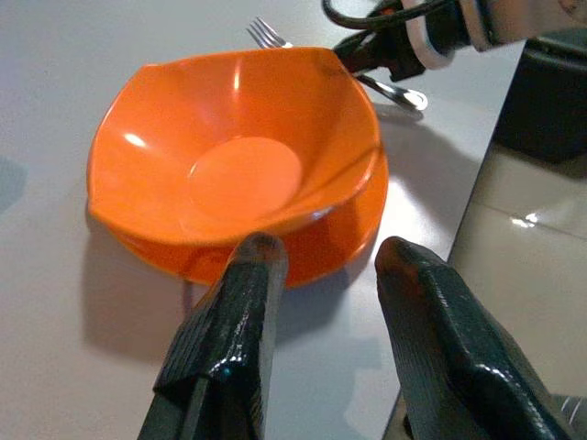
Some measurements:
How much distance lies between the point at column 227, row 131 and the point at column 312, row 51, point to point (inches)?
3.4
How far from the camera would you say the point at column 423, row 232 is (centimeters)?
24.7
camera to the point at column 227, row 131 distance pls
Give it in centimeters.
29.4
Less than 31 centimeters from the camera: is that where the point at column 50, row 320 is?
Yes.
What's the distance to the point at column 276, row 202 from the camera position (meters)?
0.261
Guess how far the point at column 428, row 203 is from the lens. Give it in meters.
0.260
